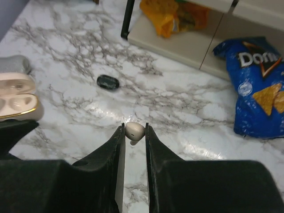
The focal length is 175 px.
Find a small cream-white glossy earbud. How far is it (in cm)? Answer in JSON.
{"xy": [135, 131], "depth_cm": 13.7}
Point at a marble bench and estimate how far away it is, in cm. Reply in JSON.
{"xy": [186, 111], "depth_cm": 47.2}
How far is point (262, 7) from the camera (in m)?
0.270
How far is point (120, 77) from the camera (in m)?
0.512
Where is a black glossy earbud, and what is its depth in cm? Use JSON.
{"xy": [107, 82], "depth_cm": 48.4}
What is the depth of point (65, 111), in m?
0.498
